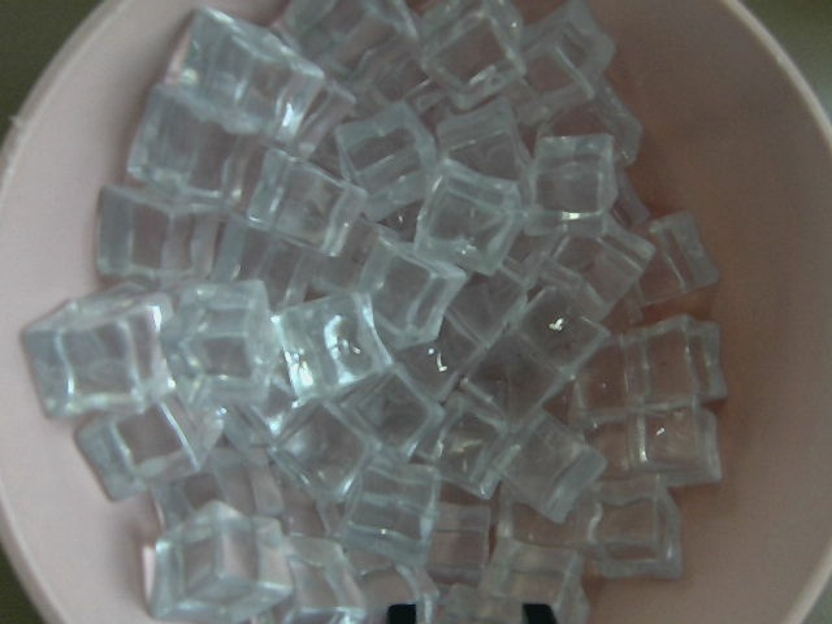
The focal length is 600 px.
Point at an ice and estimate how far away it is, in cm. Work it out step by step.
Position in the image: (472, 217)
Endpoints: (424, 203), (515, 235)
Span in pixels = sqrt((515 - 424)^2 + (235 - 203)^2) = 96 px
Physical span ≈ 2.8 cm
Distance from the camera = focal length * physical span / span in pixels = 600 * 2.8 / 96 = 17.5 cm
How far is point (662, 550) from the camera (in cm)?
16.4
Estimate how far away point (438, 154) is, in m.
0.17
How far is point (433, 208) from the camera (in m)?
0.17
